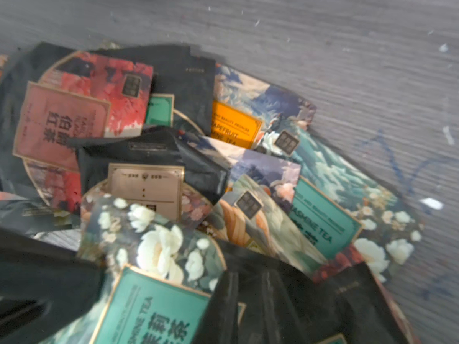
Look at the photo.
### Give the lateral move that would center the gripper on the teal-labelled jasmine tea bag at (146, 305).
It comes to 4.0 centimeters to the left.

